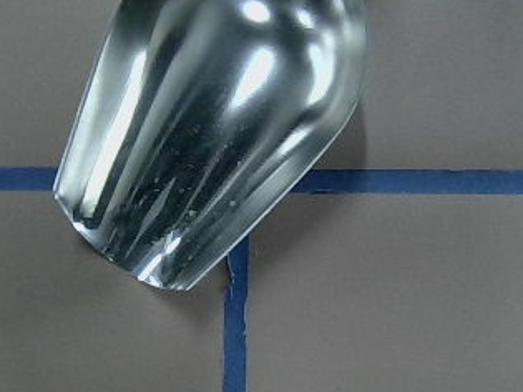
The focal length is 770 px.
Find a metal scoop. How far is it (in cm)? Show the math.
Position in the image: (224, 80)
Endpoints: (109, 32), (342, 126)
Span in the image = sqrt((342 - 109)^2 + (126 - 32)^2) = 251 px
Physical span: about 9.6 cm
Distance from the camera = focal length * physical span / span in the image = 770 * 9.6 / 251 = 29.5 cm
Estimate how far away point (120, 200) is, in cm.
31.3
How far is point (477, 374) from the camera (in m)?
0.32
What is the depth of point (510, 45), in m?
0.32
